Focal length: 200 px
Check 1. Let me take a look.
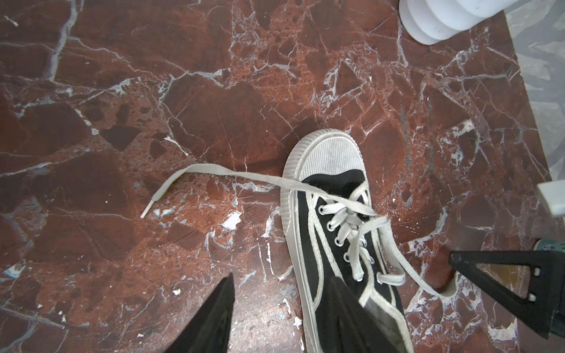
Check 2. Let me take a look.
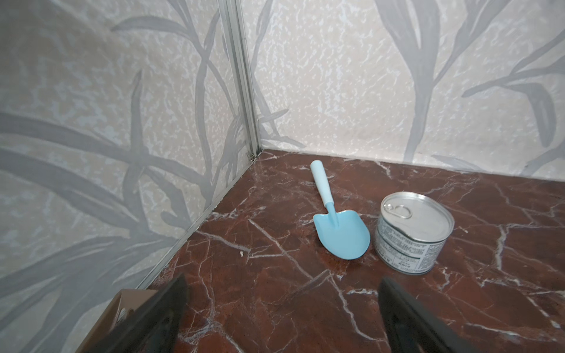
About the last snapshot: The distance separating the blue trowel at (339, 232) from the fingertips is 8.8 inches.
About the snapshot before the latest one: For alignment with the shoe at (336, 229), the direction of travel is right.
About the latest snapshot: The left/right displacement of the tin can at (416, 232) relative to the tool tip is 5.9 inches to the right.
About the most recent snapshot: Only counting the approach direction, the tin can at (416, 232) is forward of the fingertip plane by 4.2 inches.
